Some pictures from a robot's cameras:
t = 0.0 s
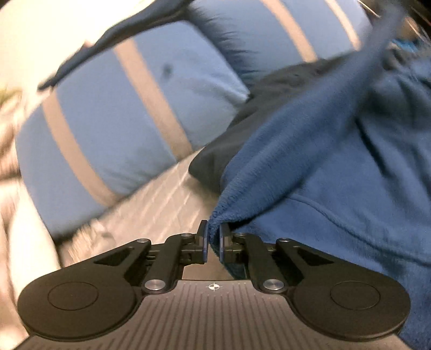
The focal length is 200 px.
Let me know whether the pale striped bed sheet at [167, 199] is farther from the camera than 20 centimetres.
Yes

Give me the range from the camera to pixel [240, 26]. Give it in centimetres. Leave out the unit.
36.9

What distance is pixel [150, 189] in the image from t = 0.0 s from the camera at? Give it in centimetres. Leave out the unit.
39.5

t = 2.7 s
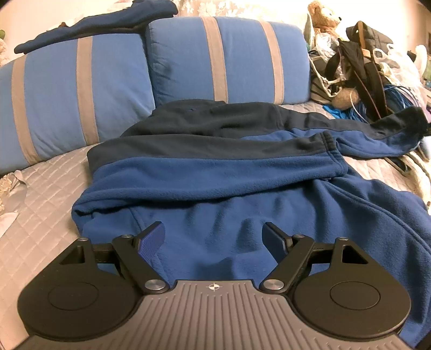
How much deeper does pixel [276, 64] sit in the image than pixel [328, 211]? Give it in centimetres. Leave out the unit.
31.5

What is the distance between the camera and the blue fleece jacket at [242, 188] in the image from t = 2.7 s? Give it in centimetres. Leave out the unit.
30.2

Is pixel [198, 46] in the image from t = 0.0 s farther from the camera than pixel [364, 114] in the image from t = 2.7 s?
No

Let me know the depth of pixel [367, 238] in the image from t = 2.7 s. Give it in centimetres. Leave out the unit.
19.5

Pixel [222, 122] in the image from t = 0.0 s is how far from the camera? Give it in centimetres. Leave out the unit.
42.6

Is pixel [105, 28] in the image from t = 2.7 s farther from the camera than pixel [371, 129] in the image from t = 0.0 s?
Yes

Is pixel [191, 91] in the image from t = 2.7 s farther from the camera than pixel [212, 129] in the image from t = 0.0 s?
Yes

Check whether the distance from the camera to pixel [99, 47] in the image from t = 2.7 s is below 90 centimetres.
Yes

